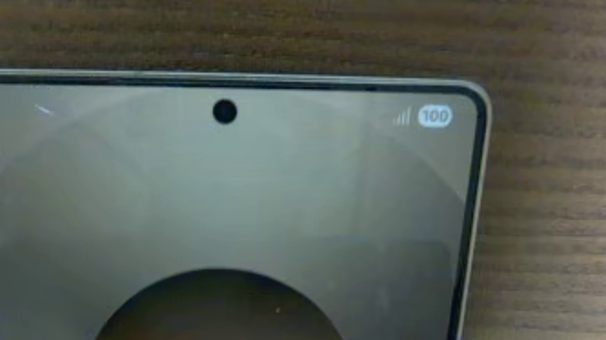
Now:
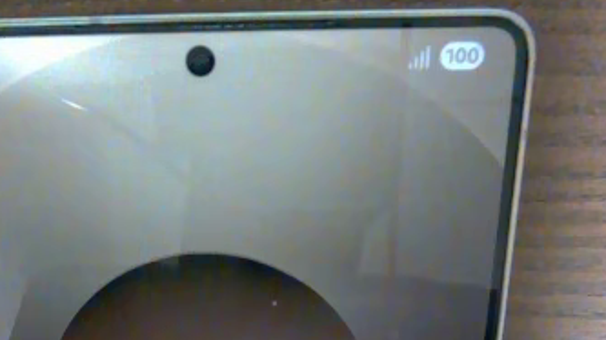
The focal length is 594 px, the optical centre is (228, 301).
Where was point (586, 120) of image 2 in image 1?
[552, 172]
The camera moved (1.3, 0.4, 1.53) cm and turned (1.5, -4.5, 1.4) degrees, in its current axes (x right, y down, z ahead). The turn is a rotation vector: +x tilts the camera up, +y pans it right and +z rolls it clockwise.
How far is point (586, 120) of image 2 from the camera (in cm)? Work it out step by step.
In image 1: (552, 172)
Lens distortion: small
With the camera's turn undone = (552, 172) rotated by (-1.5, 4.5, -1.4) degrees = (610, 174)
Disparity in y = 174 - 120 = 54 px
Pixels from centre = 174 - 301 = -127 px
Depth = (focal length * move down - pixels from centre * move ahead) / disparity = (594 * 0.4 - (-127) * 1.53) / 54 = (237.6 - (-194.31)) / 54 = 431.91 / 54 = 8.0 cm
